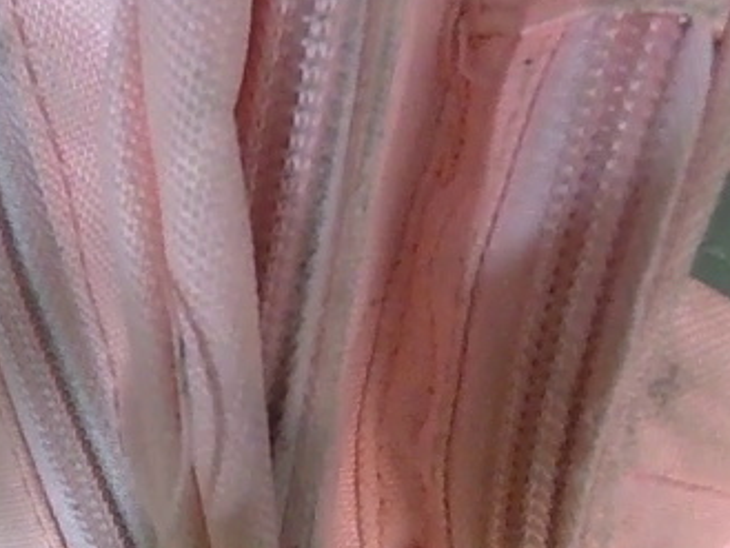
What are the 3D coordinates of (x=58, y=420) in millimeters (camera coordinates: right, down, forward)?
(-41, 19, 110)

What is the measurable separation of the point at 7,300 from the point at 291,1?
60 mm

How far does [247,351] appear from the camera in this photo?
0.249ft

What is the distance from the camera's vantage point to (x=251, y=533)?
0.250ft

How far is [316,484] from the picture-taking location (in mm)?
82

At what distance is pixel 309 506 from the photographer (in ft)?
0.27

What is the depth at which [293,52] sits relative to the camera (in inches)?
2.96

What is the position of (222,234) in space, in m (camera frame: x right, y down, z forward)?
(-0.012, -0.003, 0.074)

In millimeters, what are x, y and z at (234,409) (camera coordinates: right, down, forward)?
(-12, 12, 75)

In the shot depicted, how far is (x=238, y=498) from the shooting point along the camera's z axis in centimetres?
7.6

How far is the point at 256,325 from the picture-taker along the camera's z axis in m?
0.08

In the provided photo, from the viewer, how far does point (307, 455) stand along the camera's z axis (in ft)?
0.27

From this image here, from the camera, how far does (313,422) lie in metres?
0.08
